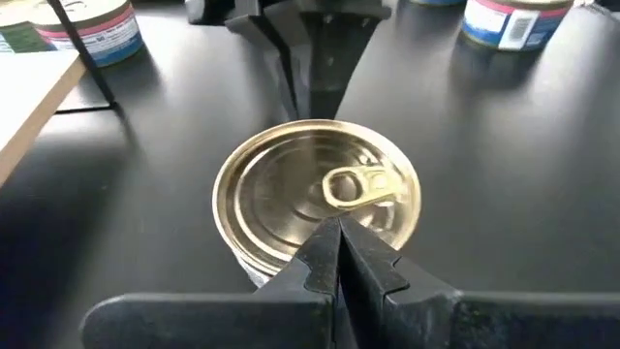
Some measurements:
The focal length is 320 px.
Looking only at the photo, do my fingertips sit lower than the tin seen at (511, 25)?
yes
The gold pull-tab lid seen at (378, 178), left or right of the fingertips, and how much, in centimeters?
right by 1.7
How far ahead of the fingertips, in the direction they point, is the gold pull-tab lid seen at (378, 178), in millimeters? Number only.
25
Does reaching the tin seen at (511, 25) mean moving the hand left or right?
right
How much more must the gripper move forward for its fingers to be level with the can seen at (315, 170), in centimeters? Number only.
3.3
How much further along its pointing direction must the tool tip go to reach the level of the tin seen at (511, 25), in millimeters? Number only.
201
